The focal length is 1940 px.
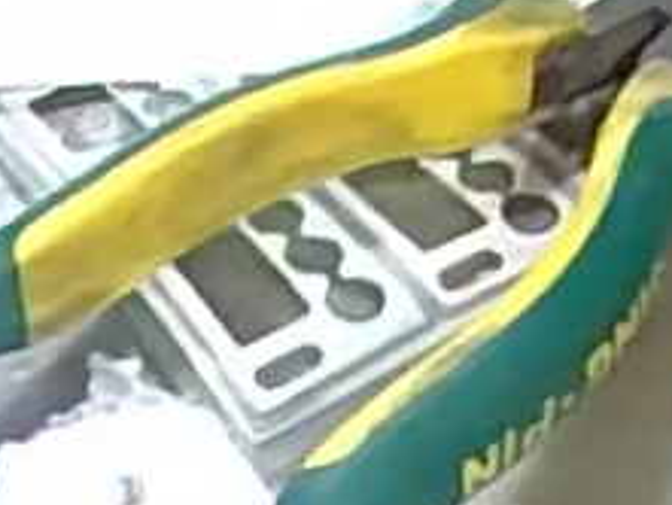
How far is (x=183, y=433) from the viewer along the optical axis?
0.244 metres

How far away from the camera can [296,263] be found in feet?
0.939

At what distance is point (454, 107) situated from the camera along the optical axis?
0.295m

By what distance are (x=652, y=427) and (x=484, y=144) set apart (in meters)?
0.054

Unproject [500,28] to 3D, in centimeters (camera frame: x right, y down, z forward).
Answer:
(2.4, -3.3, 29.2)

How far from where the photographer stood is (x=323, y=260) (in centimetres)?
28.6

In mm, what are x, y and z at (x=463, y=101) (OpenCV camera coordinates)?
(19, -23, 296)

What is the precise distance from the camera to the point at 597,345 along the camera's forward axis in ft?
0.826

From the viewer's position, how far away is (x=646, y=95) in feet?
0.914

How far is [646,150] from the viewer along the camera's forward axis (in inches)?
10.74

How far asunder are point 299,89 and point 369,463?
71 millimetres

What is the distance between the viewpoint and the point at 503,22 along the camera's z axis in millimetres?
293

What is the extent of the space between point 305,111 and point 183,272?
2.9cm

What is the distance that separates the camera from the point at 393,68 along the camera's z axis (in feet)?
0.947

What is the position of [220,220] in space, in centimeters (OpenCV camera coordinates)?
(-1.7, -0.5, 28.0)
